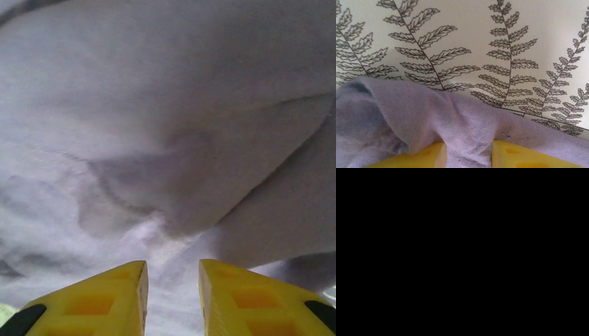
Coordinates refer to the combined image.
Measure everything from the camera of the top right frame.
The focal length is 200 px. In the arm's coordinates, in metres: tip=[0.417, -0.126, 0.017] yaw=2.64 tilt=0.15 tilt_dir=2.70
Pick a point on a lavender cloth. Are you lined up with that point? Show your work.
Lavender cloth: at (400, 112)
Going straight down, the gripper lands at: (468, 149)
Offset right in the picture ≈ -0.025 m
Offset up in the picture ≈ 0.029 m
Picture right, in the arm's axes = (cos(yaw), sin(yaw)) = (cos(2.64), sin(2.64)) = (-0.877, 0.481)
Picture up, in the arm's axes = (-sin(yaw), cos(yaw)) = (-0.481, -0.877)
Move = offset right × picture right + offset up × picture up = -0.025 × (-0.877, 0.481) + 0.029 × (-0.481, -0.877) = (0.008, -0.037) m
Target = tip + move = (0.417, -0.126) + (0.008, -0.037) = (0.425, -0.163) m
Length of the move = √(0.008² + (-0.037)²) = 0.038 m
Lined up (within 0.02 m)? 0.038 ≥ 0.02, so no
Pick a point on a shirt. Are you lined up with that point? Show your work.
Shirt: at (463, 119)
Going straight down, the gripper lands at: (468, 149)
Offset right in the picture ≈ -0.003 m
Offset up in the picture ≈ 0.020 m
Picture right, in the arm's axes = (cos(yaw), sin(yaw)) = (cos(2.64), sin(2.64)) = (-0.877, 0.481)
Picture up, in the arm's axes = (-sin(yaw), cos(yaw)) = (-0.481, -0.877)
Move = offset right × picture right + offset up × picture up = -0.003 × (-0.877, 0.481) + 0.020 × (-0.481, -0.877) = (-0.007, -0.019) m
Target = tip + move = (0.417, -0.126) + (-0.007, -0.019) = (0.410, -0.145) m
Length of the move = √((-0.007)² + (-0.019)²) = 0.02025 m
Lined up (within 0.02 m)? 0.02025 ≥ 0.02, so no
